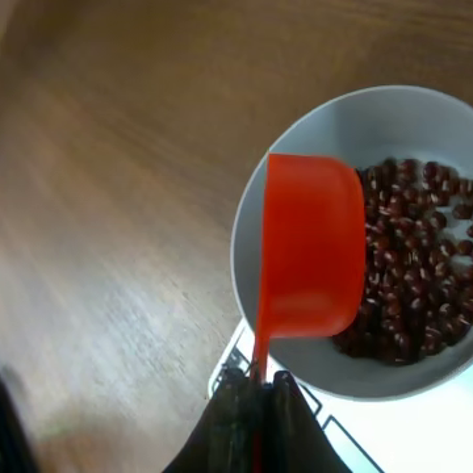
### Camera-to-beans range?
18.1 cm

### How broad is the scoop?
3.2 cm

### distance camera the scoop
12.5 cm

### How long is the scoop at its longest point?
5.9 cm

